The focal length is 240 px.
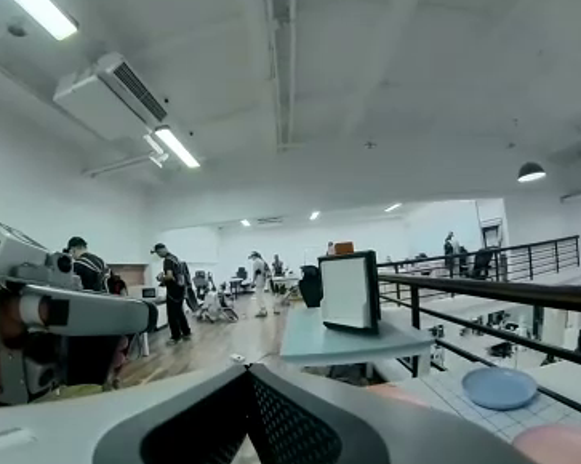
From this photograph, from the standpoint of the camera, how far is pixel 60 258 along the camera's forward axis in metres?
0.156

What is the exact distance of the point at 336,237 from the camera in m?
5.400

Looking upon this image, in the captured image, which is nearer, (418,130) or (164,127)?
(164,127)

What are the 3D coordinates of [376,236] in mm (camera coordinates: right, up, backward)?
(1947, -78, -5375)

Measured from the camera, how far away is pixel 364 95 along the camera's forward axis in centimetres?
342.9

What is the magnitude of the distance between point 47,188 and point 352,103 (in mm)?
4497

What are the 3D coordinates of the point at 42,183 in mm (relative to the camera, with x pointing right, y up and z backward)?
(-2985, 663, -2013)

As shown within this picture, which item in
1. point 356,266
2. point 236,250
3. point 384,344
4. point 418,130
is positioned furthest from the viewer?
point 236,250

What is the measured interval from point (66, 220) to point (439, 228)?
7109 mm

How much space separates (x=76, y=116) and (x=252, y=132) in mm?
2693

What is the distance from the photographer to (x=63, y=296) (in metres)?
0.115

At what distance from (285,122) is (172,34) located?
2198 millimetres

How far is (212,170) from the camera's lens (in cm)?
458.2

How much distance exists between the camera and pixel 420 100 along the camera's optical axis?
3.593 meters

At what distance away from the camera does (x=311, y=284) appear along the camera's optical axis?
106.29 inches

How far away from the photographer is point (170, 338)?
3.725m

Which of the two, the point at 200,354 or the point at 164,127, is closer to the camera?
the point at 164,127
